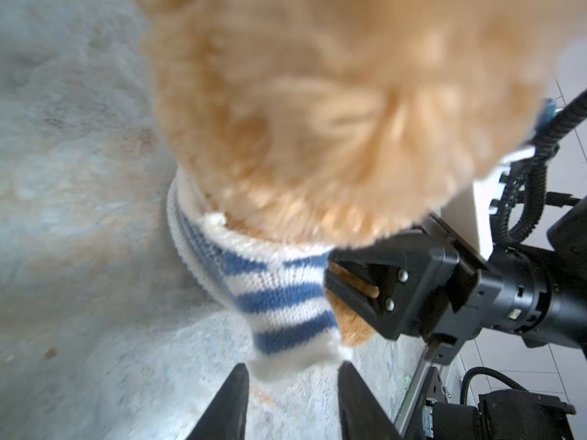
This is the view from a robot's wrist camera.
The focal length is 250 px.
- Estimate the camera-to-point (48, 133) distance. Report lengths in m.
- About 0.130 m.
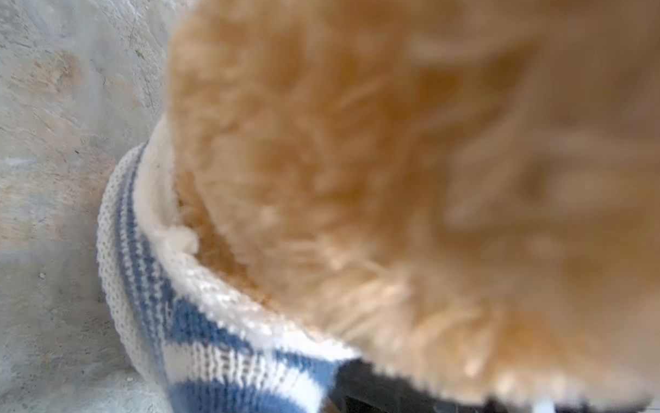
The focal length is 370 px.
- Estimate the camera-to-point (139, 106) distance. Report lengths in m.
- About 0.176 m.
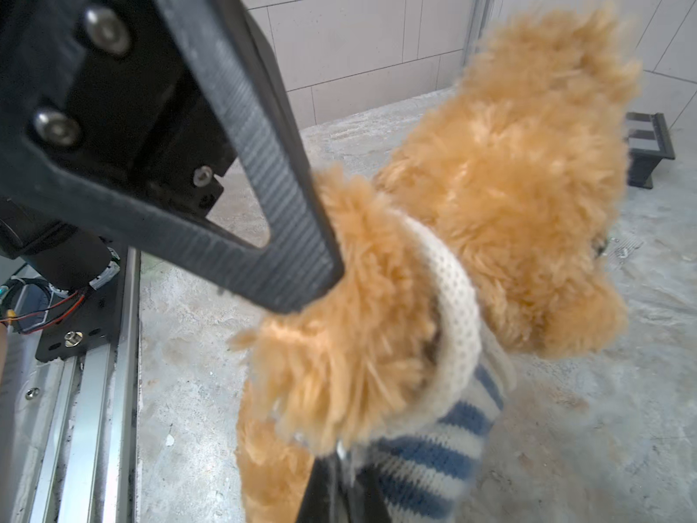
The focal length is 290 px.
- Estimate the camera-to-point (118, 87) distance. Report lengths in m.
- About 0.063 m.
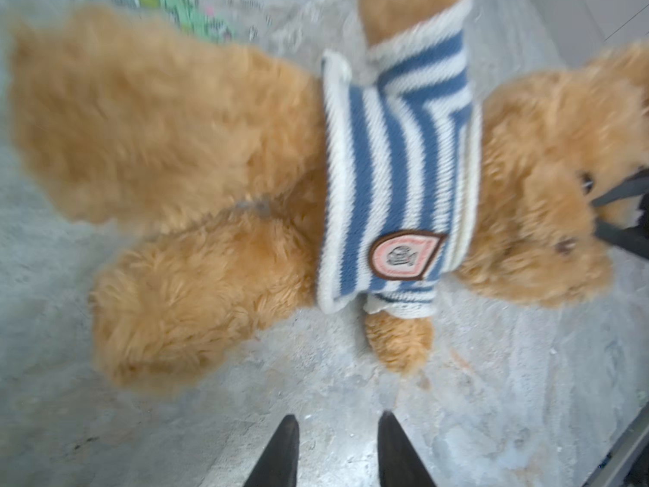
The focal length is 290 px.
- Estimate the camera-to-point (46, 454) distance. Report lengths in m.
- About 0.131 m.
